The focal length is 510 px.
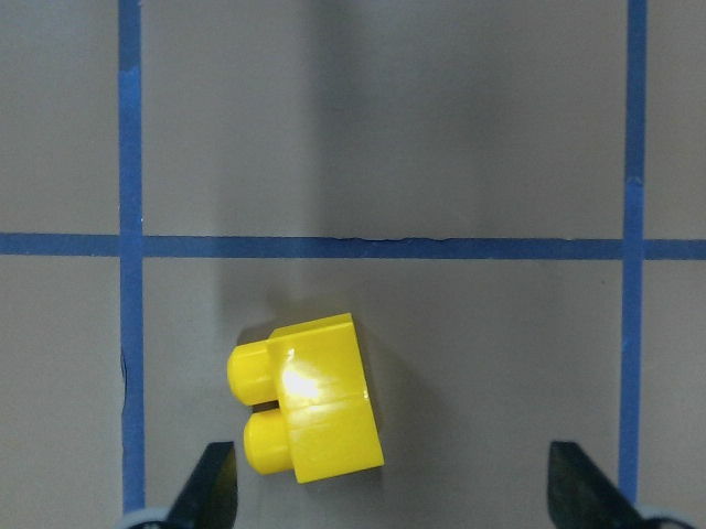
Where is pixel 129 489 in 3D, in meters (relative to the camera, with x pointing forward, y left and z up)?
(0.237, 0.105, -0.104)

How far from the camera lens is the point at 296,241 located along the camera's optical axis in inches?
9.32

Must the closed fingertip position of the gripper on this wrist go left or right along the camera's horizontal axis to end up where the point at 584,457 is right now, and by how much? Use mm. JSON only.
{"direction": "right", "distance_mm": 46}

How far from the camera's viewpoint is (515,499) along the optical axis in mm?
247

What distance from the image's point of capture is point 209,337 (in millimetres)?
237

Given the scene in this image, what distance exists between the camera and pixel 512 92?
240 mm

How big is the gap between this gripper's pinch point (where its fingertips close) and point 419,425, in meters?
0.09

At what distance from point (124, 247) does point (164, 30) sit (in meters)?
0.10

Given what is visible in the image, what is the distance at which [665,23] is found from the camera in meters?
0.24

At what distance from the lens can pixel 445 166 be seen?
0.24 metres

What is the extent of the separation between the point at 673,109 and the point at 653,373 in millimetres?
128

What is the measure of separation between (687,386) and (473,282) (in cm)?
11.9

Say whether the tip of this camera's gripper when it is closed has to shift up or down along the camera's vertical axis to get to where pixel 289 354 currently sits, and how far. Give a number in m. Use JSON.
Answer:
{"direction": "up", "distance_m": 0.022}

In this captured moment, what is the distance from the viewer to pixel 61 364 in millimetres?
233

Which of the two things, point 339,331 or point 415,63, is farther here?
point 415,63

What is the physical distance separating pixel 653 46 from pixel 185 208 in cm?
23.4

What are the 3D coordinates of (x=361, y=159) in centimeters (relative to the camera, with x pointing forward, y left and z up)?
(23.7, -0.2, 5.0)

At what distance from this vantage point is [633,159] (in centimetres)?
24.4

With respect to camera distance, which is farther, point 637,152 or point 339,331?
point 637,152

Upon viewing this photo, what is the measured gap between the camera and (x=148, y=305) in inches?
9.24

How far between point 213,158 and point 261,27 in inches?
2.51

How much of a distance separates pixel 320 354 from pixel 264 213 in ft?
0.23

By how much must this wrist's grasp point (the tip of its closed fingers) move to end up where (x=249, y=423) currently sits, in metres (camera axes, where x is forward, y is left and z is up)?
(0.062, 0.058, -0.011)

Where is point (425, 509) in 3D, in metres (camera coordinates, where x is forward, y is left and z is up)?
(0.245, -0.033, -0.117)

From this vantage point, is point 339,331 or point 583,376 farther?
point 583,376
